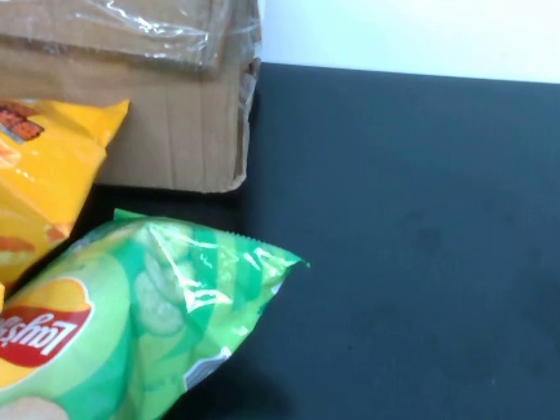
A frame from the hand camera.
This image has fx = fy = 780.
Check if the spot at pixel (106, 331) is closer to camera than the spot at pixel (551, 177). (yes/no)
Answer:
yes
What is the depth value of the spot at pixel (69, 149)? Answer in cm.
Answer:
Approximately 43.8 cm.
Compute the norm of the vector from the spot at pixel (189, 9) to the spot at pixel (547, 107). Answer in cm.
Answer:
Looks like 34.3 cm.
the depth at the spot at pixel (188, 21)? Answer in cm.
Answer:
It's 42.3 cm away.
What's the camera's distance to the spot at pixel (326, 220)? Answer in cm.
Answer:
The depth is 50.6 cm.
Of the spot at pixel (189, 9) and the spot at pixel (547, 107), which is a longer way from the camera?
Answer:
That would be the spot at pixel (547, 107).
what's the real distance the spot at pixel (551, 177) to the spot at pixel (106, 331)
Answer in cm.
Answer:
Around 35.7 cm.
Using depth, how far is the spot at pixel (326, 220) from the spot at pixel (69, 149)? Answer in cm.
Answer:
My estimate is 16.4 cm.
